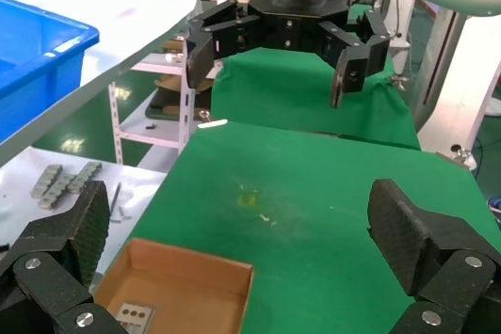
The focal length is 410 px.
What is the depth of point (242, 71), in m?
1.437
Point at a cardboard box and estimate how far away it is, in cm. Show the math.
Location: (179, 280)
Opposite edges: (97, 290), (241, 325)
Size in pixels = sqrt((241 - 97)**2 + (325 - 290)**2) = 148 px
Actual size ~ 19.1 cm
Depth = focal length * actual size / size in pixels = 410 * 19.1 / 148 = 52.9 cm
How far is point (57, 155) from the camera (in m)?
1.034
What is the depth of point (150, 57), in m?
1.702
